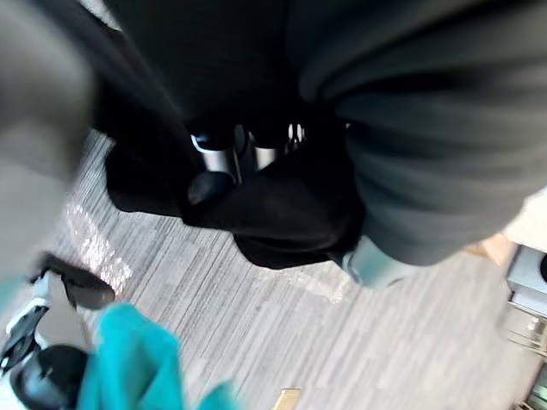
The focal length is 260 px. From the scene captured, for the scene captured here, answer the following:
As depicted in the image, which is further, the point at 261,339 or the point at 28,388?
the point at 261,339

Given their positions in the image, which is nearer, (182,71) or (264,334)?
(182,71)

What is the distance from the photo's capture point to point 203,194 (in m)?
0.154

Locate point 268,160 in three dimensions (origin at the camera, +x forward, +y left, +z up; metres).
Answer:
(0.131, 0.003, 0.022)

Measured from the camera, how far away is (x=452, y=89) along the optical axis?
62 millimetres

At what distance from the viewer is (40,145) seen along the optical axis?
0.779 ft

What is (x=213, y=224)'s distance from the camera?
0.127m

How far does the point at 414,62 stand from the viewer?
0.062 meters

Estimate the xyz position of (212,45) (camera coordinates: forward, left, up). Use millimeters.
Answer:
(86, 19, 51)

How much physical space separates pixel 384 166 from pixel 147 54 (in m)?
0.115

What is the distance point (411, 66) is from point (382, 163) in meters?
0.029

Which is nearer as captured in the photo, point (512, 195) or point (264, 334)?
point (512, 195)

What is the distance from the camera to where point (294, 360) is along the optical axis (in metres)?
1.381

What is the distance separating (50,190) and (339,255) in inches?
11.35

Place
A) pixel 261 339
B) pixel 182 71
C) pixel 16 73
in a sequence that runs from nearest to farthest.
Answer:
pixel 182 71 < pixel 16 73 < pixel 261 339

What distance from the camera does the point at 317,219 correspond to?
0.120 metres

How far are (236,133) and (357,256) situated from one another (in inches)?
3.94

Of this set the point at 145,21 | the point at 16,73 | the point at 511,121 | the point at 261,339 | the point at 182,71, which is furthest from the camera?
the point at 261,339

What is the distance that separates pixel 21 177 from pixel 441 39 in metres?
0.312

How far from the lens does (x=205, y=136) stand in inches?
4.79

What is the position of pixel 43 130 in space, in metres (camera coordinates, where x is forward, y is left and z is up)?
(0.236, 0.202, 0.065)

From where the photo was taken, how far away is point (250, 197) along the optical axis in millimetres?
119
